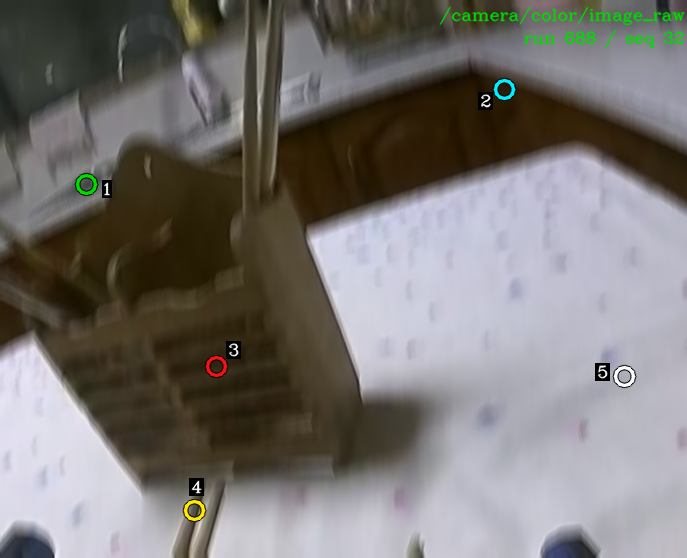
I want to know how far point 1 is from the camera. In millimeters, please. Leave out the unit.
1686
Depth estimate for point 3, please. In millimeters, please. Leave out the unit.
284
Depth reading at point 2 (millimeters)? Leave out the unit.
1068
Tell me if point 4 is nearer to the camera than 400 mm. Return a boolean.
True
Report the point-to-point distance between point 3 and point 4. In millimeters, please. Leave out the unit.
85
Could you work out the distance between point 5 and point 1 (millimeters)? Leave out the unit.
1704
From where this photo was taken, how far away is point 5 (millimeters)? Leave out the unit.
279
